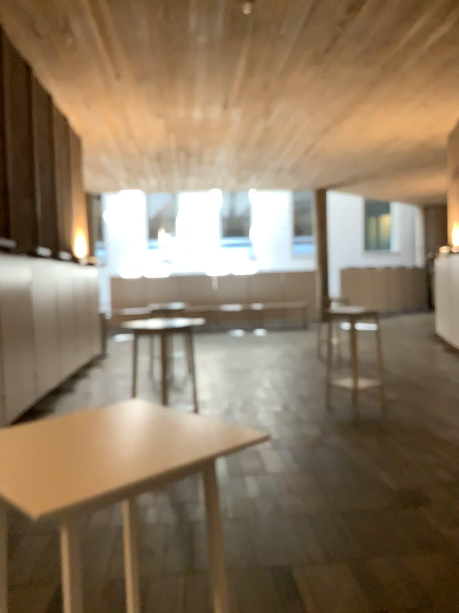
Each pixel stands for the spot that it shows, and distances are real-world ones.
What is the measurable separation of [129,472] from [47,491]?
0.53ft

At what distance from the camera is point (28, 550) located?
3.04 metres

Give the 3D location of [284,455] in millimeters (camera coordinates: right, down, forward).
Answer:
(480, 1330, 4438)

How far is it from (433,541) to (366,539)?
38cm

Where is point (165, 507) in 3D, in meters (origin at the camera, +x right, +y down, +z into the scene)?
(-0.43, 1.41, 3.50)

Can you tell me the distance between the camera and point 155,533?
10.3ft

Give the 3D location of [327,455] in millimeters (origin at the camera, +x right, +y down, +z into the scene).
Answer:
(848, 1327, 4430)

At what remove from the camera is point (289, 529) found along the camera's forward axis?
3195mm

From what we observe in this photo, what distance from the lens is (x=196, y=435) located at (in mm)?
1267

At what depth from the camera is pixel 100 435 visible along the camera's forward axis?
1283 millimetres

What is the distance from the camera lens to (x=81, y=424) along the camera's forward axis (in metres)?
1.38

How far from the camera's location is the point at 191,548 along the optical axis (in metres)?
3.00

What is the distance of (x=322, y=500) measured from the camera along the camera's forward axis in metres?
3.58

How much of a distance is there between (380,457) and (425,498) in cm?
79

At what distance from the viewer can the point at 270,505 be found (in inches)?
139
